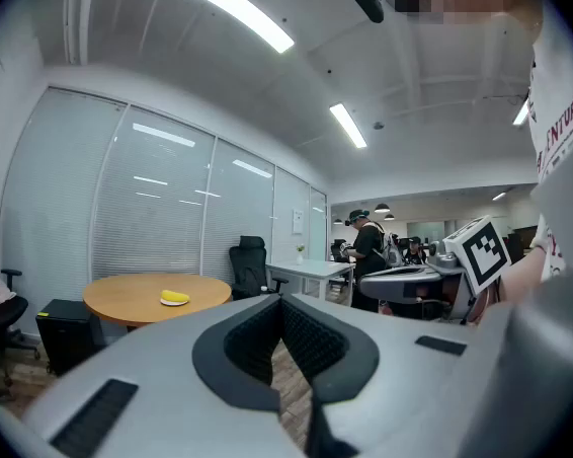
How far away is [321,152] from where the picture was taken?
349.4 cm

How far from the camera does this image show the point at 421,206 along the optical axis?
470.5 cm

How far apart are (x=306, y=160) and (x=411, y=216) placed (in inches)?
191.16

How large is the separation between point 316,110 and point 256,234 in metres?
2.48

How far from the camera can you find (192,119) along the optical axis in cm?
137.3

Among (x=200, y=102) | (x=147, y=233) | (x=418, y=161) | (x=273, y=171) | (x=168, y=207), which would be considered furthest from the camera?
(x=418, y=161)

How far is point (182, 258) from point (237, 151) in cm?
149.9

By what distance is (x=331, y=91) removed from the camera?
1934mm

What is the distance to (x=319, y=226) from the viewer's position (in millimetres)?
3442

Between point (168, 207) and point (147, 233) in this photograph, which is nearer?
point (147, 233)

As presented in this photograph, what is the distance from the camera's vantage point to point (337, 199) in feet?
12.57

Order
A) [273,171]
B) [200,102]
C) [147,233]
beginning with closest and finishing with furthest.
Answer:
[147,233]
[200,102]
[273,171]

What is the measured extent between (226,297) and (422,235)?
669.1 cm

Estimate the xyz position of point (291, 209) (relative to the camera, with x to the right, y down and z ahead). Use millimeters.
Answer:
(81, -349, 2672)

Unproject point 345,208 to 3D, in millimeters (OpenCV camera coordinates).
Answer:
(1996, -688, 4944)

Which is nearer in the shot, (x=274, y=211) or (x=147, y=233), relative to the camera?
(x=147, y=233)

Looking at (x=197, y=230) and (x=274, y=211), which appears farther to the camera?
(x=274, y=211)

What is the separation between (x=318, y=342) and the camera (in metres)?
0.07

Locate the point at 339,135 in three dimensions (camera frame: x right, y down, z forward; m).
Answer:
(1.162, -2.006, 2.878)

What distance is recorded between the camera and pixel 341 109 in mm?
1673

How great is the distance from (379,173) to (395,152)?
66.5 centimetres

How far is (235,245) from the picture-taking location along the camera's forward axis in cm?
182.2

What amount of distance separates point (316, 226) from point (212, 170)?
2389mm
